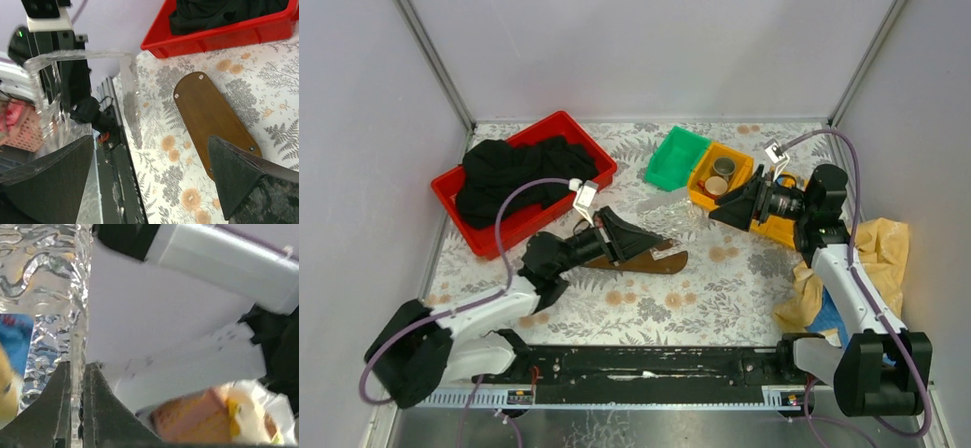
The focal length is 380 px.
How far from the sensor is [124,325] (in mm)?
815

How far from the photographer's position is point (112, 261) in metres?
0.744

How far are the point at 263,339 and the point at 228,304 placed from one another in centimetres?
38.1

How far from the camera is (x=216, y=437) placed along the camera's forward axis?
2.841ft

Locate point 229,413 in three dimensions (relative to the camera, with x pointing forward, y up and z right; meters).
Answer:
(0.829, -0.159, 0.160)

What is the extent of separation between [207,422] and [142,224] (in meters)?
0.591

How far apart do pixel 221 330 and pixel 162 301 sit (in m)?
0.319

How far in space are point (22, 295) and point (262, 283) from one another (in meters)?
0.371

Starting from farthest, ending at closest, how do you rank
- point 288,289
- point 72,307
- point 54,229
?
point 288,289
point 54,229
point 72,307

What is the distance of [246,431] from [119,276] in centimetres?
39.3

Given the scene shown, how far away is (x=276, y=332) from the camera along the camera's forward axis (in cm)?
45.3

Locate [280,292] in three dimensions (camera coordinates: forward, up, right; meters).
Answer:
(0.433, 0.048, 0.137)

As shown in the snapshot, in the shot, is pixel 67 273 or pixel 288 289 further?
pixel 288 289

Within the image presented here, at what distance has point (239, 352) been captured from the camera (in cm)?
46.3

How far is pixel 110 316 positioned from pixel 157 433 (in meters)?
0.303

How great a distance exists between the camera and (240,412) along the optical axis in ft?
2.664

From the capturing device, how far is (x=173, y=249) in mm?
389

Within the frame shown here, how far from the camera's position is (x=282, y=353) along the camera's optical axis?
451 mm

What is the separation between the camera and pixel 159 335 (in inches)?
33.06

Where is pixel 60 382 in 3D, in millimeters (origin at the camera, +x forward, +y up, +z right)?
(114, -14, -27)

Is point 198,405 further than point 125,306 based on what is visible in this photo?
Yes

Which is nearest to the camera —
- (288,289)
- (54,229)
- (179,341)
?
(54,229)

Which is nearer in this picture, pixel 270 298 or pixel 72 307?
pixel 72 307
